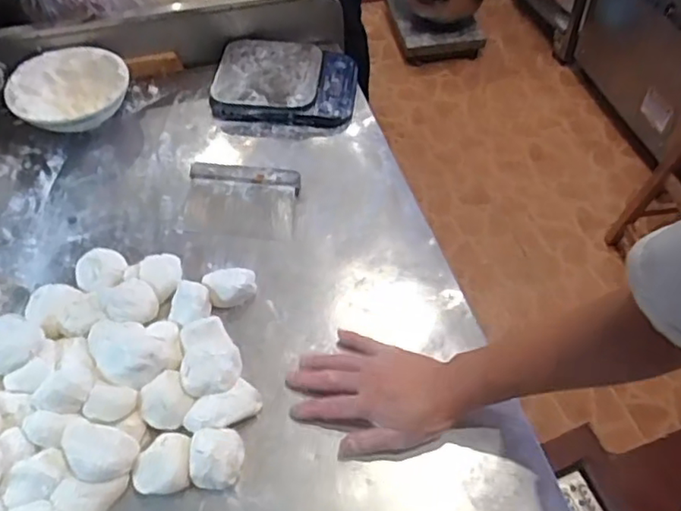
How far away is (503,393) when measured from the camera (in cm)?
54.3

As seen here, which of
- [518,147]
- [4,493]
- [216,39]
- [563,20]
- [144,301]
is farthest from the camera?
[563,20]

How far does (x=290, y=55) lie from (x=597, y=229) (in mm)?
1155

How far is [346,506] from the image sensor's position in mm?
569

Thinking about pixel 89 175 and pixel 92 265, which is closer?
pixel 92 265

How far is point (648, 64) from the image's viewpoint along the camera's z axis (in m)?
1.65

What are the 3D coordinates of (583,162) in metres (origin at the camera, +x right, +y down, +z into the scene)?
(0.784, -0.299, 1.868)

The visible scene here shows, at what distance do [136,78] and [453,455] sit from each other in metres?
0.72

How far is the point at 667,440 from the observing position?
1.35 metres

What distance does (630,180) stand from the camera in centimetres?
181.8

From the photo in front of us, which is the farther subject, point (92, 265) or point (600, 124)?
point (600, 124)

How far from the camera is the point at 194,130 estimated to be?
874 millimetres

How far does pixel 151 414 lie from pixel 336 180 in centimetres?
37.2

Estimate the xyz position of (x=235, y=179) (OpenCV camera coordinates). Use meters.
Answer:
(-0.136, -0.100, 0.801)

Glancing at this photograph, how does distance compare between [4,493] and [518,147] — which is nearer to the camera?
[4,493]

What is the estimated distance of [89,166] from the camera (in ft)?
2.75

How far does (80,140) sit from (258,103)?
24.9cm

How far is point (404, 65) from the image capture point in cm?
217.5

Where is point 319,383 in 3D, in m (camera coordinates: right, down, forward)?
(-0.021, 0.132, 0.629)

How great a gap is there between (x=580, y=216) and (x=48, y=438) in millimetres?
1531

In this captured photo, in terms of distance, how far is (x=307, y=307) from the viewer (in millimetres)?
705

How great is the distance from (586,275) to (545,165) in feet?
1.32

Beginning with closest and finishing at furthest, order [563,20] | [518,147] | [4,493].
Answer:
[4,493] < [518,147] < [563,20]
